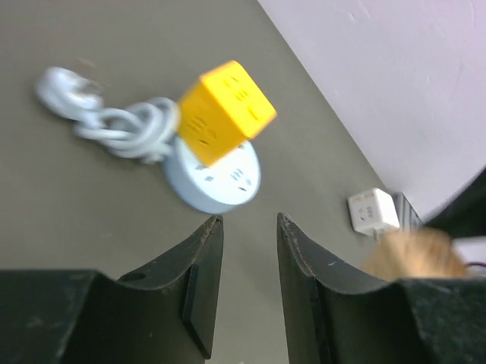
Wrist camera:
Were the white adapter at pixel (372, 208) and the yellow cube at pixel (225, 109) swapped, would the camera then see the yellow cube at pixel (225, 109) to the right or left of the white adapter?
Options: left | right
right
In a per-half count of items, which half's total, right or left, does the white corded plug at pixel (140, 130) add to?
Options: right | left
left
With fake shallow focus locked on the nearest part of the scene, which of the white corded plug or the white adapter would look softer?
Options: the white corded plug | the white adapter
the white adapter
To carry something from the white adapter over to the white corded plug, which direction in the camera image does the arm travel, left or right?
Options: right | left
left
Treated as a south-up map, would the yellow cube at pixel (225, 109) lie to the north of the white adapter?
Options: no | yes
no
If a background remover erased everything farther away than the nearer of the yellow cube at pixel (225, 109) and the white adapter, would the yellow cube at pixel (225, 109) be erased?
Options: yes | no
no
